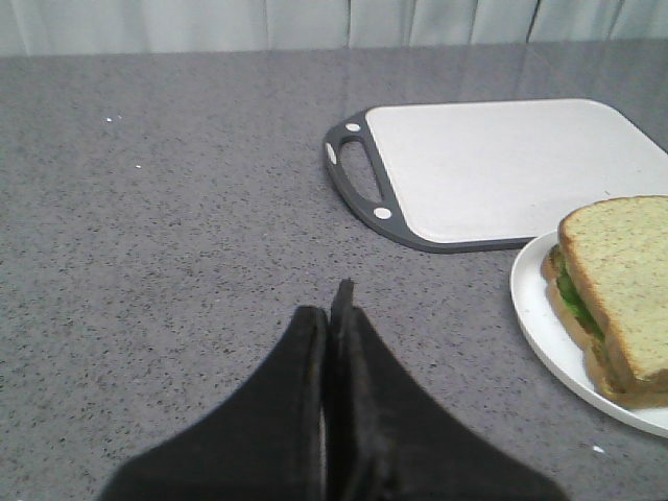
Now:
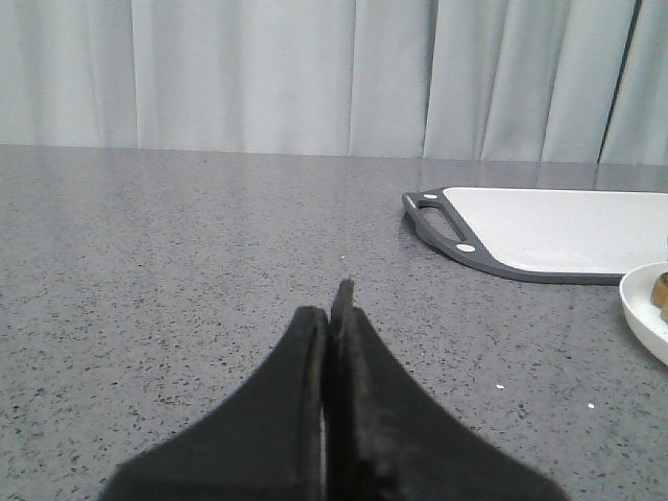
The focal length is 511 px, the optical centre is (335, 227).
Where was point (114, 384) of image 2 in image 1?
[63, 444]
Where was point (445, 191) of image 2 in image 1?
[367, 116]
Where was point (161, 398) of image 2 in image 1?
[108, 456]
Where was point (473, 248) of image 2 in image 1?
[389, 213]
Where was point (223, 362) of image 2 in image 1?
[160, 402]
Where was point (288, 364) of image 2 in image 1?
on the gripper
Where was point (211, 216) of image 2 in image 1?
[126, 179]
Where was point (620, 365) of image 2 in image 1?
[501, 358]
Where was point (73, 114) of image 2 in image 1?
out of view
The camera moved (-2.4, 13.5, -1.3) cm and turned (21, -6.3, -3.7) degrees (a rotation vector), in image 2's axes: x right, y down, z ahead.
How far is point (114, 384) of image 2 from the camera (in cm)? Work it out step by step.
In image 1: (63, 444)
Lens distortion: small
Without the rotation = (63, 444) rotated by (-21, 6.3, 3.7) degrees = (51, 673)
Shift in y = 673 - 384 = 289 px
Pixels from centre = 673 - 227 = 446 px
Depth = (focal length * move down - pixels from centre * move ahead) / shift = (511 * 13.5 - 446 * (-1.3)) / 289 = (6898.5 - (-579.8)) / 289 = 7478.3 / 289 = 25.9 cm
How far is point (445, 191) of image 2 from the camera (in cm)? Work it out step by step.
In image 1: (367, 116)
Lens distortion: small
Without the rotation = (367, 116) rotated by (-21, 6.3, 3.7) degrees = (425, 310)
Shift in y = 310 - 191 = 119 px
Pixels from centre = 310 - 227 = 83 px
Depth = (focal length * move down - pixels from centre * move ahead) / shift = (511 * 13.5 - 83 * (-1.3)) / 119 = (6898.5 - (-107.9)) / 119 = 7006.4 / 119 = 58.9 cm
